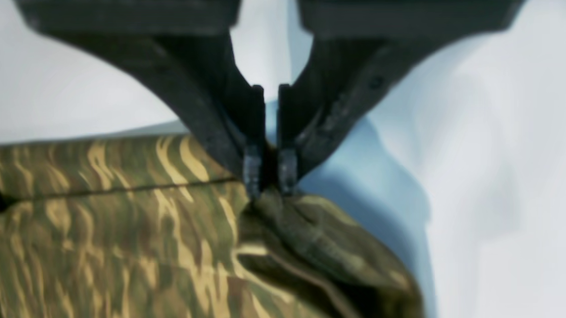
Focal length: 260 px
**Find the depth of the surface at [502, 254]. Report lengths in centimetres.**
12 centimeters

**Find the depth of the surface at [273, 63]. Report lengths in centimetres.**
14 centimeters

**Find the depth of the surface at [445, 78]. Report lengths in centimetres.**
12 centimeters

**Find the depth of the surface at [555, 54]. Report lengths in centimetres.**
10 centimeters

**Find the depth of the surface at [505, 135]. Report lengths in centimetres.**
11 centimeters

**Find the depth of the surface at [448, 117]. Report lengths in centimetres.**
12 centimeters

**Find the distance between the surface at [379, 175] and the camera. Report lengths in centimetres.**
13 centimeters

